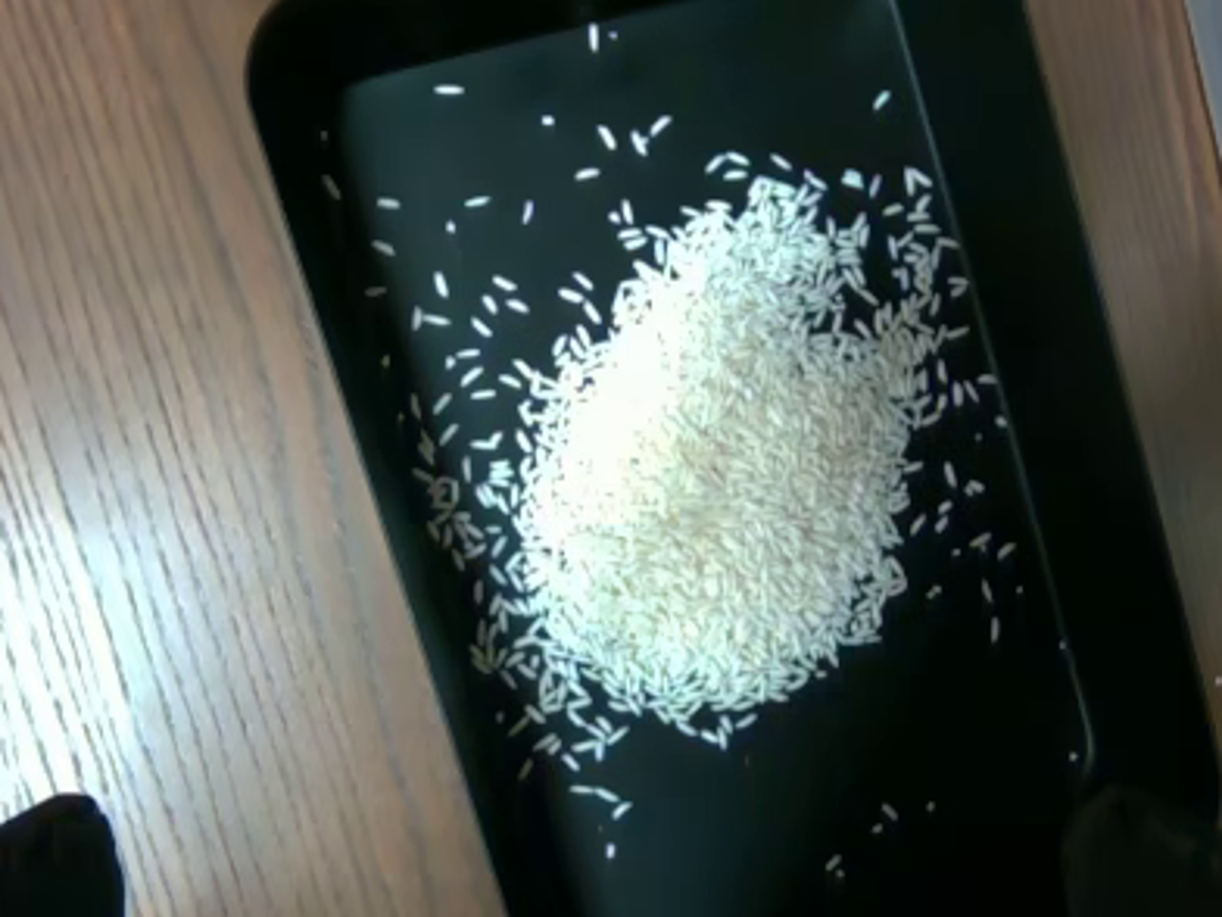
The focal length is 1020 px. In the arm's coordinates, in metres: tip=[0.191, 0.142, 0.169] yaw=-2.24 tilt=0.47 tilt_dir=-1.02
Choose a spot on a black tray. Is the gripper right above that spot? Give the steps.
Black tray: at (964, 731)
Going straight down, the gripper lands at: (471, 604)
Gap right in the picture ≈ 0.141 m
Gap up in the picture ≈ -0.039 m
Picture right, in the arm's axes = (cos(yaw), sin(yaw)) = (cos(-2.24), sin(-2.24)) = (-0.620, -0.784)
Picture up, in the arm's axes = (-sin(yaw), cos(yaw)) = (0.784, -0.620)
Move = gap right * picture right + gap up * picture up = 0.141 * (-0.620, -0.784) + (-0.039) * (0.784, -0.620) = (-0.118, -0.086) m
New position = tip + move = (0.191, 0.142) + (-0.118, -0.086) = (0.073, 0.056) m
Distance to move = sqrt((-0.118)^2 + (-0.086)^2) = 0.146 m
Lined up (within 0.02 m)? 0.146 >= 0.02, so no
